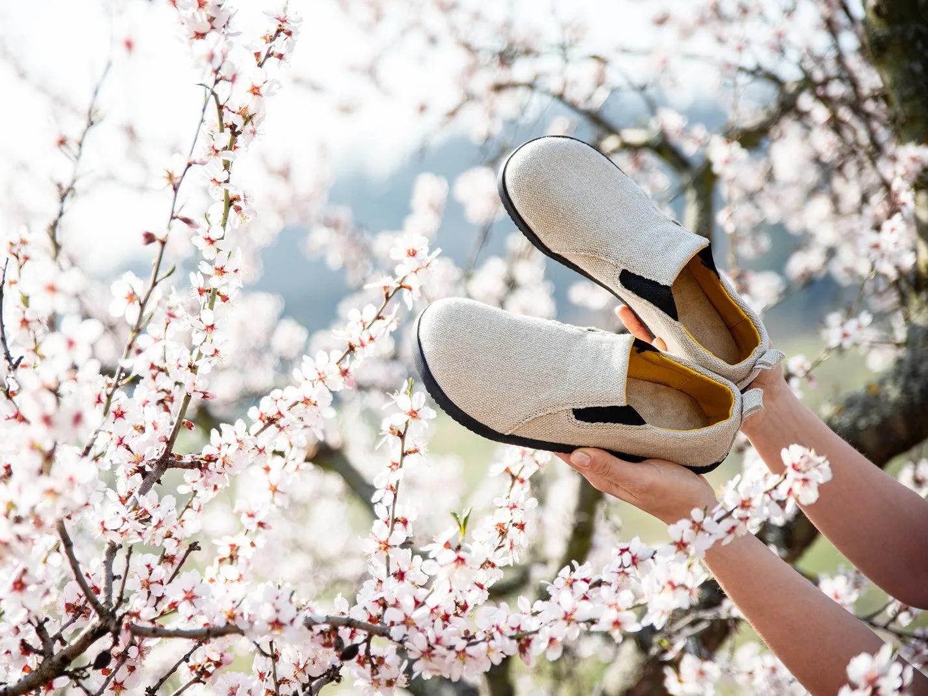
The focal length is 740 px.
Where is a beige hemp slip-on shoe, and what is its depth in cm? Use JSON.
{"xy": [573, 386], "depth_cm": 55.1}
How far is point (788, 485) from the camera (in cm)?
43.7
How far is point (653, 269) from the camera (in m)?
0.618
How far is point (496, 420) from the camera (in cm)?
55.2
